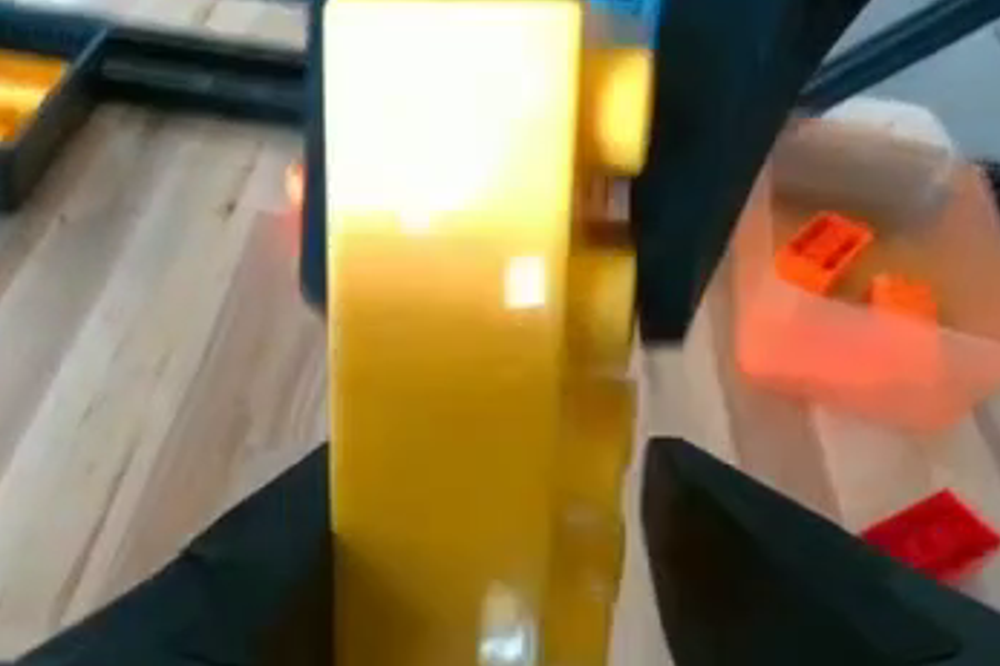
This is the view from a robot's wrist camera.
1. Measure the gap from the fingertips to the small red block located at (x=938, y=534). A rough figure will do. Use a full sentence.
The gap from the gripper tips to the small red block located at (x=938, y=534) is around 13 in.
